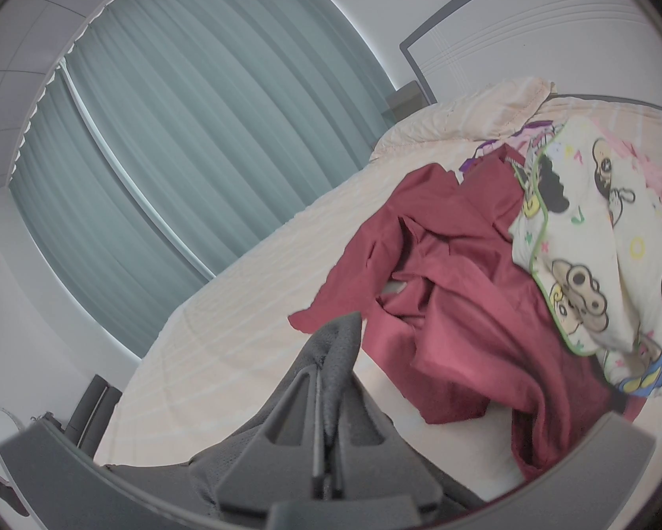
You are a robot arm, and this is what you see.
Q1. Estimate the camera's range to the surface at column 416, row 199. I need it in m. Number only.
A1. 0.22

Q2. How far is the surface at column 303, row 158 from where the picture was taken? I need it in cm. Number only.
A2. 117

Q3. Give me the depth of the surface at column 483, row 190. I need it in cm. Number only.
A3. 17

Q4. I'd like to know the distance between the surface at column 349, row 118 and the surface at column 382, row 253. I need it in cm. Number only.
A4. 129

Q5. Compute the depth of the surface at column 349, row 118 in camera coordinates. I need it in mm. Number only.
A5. 1126

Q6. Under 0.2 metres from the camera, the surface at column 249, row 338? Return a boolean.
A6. false

